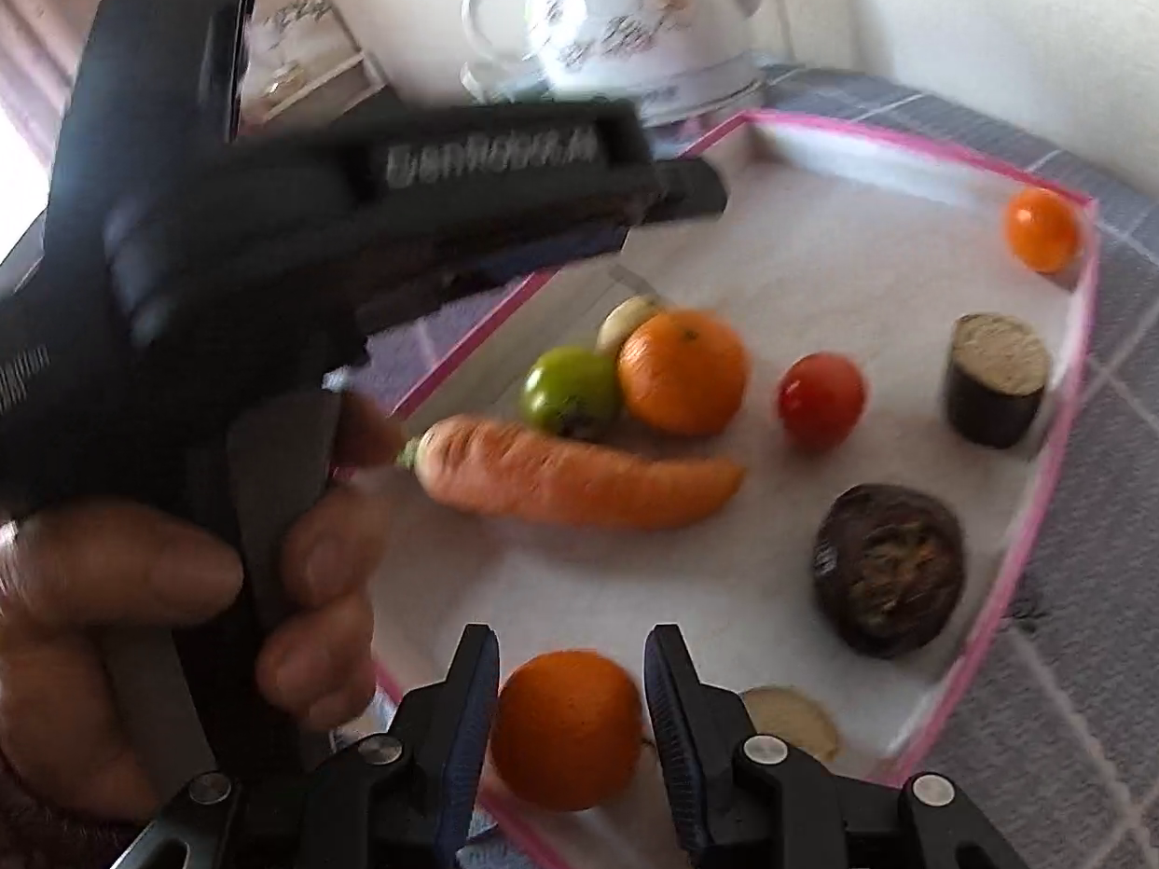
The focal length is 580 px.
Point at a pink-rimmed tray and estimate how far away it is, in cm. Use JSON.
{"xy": [853, 239], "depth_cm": 21.1}
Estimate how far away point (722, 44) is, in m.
0.269
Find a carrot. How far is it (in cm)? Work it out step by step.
Location: (470, 462)
Edge pixels: (568, 524), (582, 442)
Span in the image = √((582 − 568)² + (524 − 442)²) = 83 px
Physical span ≈ 2.5 cm
Depth = focal length × physical span ÷ span in the image = 580 × 2.5 ÷ 83 = 17.5 cm
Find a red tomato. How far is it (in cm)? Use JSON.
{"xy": [822, 394], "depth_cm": 14.8}
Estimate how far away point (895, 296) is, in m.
0.187
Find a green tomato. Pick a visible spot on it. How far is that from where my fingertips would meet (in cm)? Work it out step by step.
Where the fingertips would meet: at (574, 645), depth ≈ 12.9 cm
Green tomato: at (569, 394), depth ≈ 17.7 cm
Ahead = object depth − fingertip depth = 17.7 − 12.9 = 4.8 cm
Right of the fingertips ≈ -0.1 cm
Down from the fingertips ≈ -6.5 cm
Distance = √(ahead² + right² + down²) = √(4.8² + (-0.1)² + (-6.5)²) = 8.1 cm
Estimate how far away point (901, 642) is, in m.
0.114
